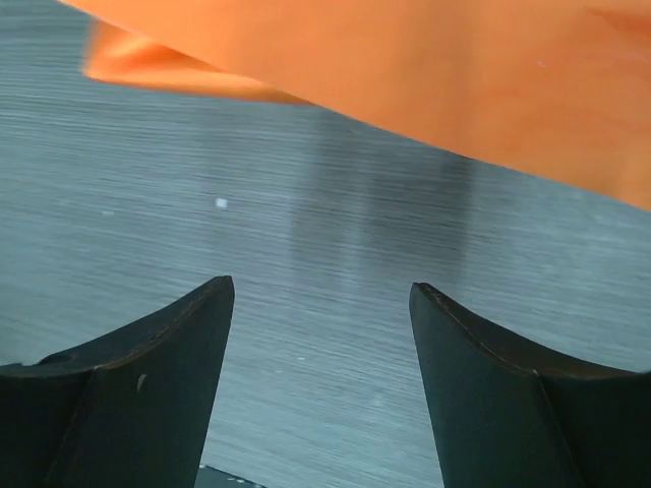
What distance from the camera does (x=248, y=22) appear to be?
111 millimetres

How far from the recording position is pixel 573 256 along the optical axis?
0.552 feet

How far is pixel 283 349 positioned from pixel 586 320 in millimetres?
152

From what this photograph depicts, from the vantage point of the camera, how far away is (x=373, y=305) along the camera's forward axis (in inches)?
8.01

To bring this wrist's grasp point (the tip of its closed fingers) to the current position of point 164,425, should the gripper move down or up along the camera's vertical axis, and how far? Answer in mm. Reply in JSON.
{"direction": "down", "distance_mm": 23}

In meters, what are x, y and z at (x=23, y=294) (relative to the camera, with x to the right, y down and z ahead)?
(-0.221, 0.037, 0.287)

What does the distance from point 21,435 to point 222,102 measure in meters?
0.173

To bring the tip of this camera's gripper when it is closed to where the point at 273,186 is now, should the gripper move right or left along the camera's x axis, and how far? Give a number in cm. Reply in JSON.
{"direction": "left", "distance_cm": 2.4}

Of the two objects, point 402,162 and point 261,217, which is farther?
point 261,217

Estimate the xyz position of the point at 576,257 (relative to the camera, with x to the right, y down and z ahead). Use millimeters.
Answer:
(106, 6, 168)

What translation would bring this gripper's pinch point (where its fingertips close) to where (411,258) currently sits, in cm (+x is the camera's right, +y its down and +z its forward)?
(4.3, -1.1, 4.1)

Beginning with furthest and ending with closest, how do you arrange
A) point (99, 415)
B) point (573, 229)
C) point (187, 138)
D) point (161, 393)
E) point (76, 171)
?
1. point (76, 171)
2. point (187, 138)
3. point (573, 229)
4. point (161, 393)
5. point (99, 415)

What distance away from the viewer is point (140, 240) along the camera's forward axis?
23.8 cm

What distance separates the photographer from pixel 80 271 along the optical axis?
0.262 m

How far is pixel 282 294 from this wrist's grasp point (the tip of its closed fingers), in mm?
73

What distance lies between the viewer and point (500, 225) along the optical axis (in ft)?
0.569

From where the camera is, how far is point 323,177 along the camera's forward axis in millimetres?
192

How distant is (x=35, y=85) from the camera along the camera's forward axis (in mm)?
229

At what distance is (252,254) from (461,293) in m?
0.109

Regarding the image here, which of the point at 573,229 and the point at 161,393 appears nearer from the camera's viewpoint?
the point at 161,393

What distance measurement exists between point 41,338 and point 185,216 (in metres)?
0.175

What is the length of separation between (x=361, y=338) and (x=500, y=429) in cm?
13.8

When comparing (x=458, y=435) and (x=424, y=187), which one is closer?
(x=458, y=435)

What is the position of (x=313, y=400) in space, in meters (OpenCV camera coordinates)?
(-0.008, 0.092, 0.232)

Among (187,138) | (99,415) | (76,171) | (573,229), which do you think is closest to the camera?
(99,415)

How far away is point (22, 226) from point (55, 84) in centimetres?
10.3

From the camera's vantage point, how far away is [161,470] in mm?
89
